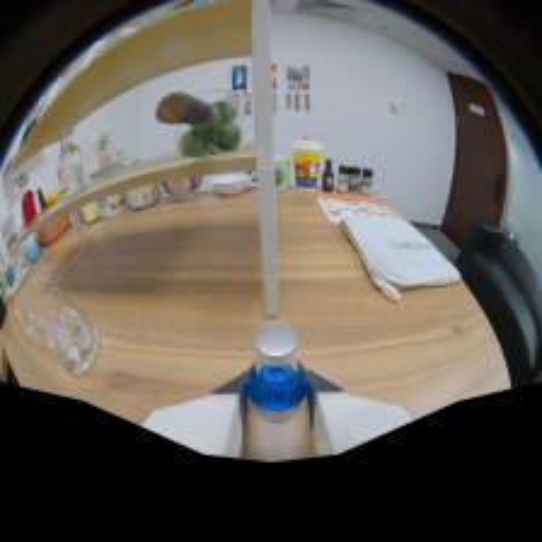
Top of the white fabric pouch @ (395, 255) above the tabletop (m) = 0.024
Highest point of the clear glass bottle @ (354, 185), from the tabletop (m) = 0.077
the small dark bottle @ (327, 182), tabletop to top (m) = 0.085
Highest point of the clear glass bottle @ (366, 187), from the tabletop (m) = 0.076
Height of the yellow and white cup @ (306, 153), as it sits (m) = 0.147
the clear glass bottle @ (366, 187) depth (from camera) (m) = 0.552
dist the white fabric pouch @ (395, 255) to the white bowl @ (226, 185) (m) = 0.444
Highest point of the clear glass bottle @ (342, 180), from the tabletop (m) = 0.077
